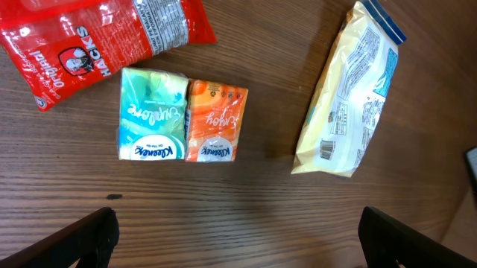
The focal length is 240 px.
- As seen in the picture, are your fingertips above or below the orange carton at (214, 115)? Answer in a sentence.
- The fingertips appear below the orange carton at (214, 115) in the picture.
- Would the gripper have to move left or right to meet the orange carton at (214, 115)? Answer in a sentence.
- The orange carton at (214, 115) lies to the gripper's left.
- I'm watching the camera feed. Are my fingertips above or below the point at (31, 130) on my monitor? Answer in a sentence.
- In the image, the fingertips are below the point at (31, 130).
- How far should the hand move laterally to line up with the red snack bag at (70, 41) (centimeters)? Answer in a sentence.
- To line the gripper up with the red snack bag at (70, 41), it needs to move 10.3 cm to the left.
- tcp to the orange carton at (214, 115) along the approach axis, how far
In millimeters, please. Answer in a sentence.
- For the fingertips to be even with the orange carton at (214, 115), the arm must advance 132 mm.
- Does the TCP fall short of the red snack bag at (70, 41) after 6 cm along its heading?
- yes
